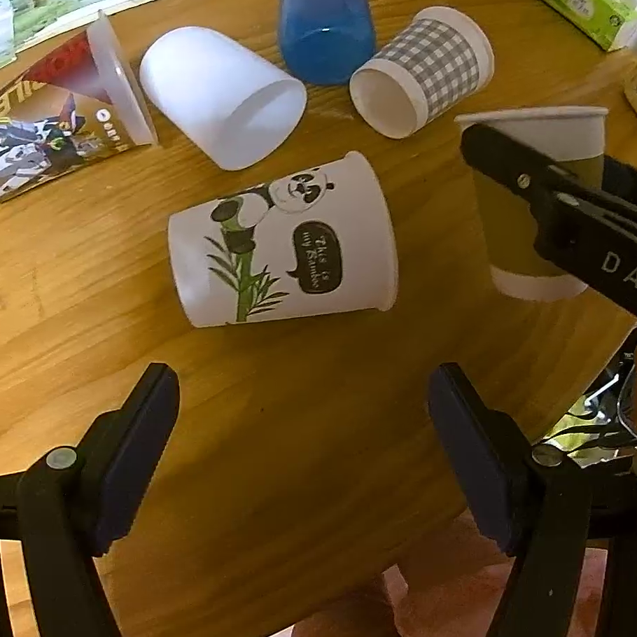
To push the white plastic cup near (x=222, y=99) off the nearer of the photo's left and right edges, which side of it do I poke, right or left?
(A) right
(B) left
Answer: A
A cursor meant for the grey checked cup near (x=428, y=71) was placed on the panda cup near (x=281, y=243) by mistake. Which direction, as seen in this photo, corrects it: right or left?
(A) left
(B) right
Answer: B
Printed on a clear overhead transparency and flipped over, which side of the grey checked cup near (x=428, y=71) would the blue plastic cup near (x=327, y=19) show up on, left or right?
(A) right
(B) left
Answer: A
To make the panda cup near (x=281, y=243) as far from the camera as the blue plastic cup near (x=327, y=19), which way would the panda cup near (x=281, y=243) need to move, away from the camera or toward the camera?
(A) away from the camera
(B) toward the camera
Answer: A
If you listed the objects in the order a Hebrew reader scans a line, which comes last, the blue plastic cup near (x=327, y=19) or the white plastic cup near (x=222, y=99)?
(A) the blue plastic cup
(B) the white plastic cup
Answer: B
